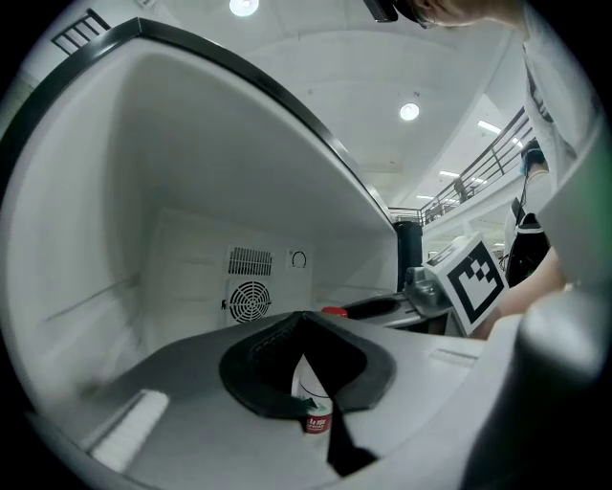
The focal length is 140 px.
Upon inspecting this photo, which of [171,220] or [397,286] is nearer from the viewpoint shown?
[171,220]

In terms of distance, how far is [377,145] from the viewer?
4.710 m

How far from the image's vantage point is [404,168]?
538.9cm

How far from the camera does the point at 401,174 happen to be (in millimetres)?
5779

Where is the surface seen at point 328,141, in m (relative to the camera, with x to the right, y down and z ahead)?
(0.019, -0.071, 0.090)

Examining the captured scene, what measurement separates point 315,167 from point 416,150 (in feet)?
23.414

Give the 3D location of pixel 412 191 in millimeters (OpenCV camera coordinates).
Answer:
(6052, -2642, 6483)

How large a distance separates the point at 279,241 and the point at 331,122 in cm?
574.8

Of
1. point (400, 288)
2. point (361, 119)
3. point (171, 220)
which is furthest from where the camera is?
point (361, 119)

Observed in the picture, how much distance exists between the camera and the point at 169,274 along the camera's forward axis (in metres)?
0.162

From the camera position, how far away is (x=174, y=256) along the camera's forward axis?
17.0cm

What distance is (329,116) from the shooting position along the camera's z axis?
392.8cm

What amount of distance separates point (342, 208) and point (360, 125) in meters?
5.920

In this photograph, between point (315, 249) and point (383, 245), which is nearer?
point (383, 245)

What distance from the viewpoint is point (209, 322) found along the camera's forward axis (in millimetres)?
193

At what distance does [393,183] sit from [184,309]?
859.0 centimetres

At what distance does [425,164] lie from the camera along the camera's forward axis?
4707 millimetres

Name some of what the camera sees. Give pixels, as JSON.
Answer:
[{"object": "red label", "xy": [317, 423]}]
